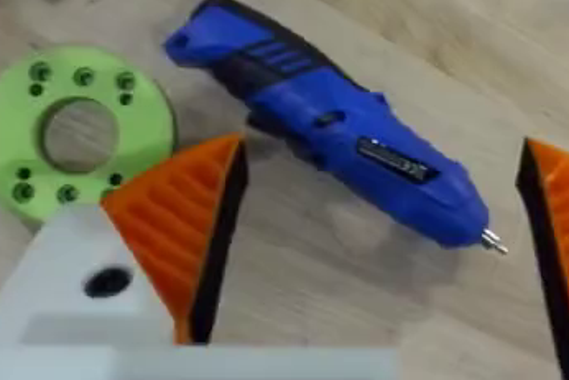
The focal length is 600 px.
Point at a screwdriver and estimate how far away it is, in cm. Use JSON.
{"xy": [329, 134], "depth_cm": 31.2}
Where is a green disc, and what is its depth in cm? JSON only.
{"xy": [76, 134], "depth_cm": 31.4}
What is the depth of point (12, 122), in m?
0.289
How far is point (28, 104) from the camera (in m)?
0.292
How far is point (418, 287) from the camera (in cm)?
36.7
